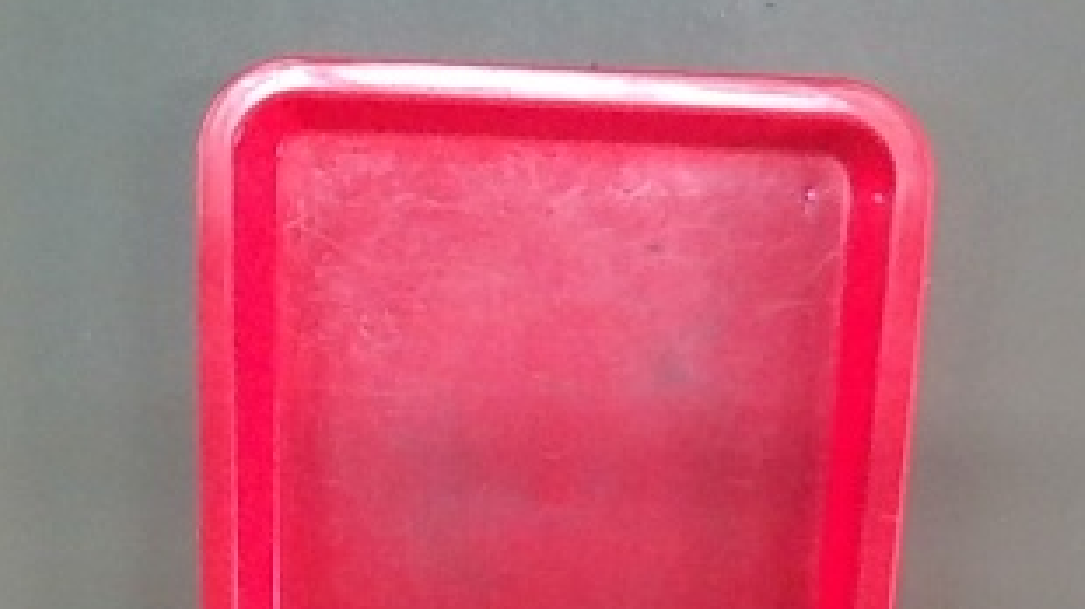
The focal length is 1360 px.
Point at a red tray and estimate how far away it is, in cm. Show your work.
Position in the image: (558, 337)
Edge pixels: (205, 485), (898, 510)
Span in the image = sqrt((898 - 205)^2 + (510 - 485)^2) = 693 px
Actual span ≈ 26.1 cm
Distance = focal length * actual span / span in the image = 1360 * 26.1 / 693 = 51.2 cm
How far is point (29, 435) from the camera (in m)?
0.541
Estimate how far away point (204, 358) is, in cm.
50.2
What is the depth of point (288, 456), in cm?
53.7
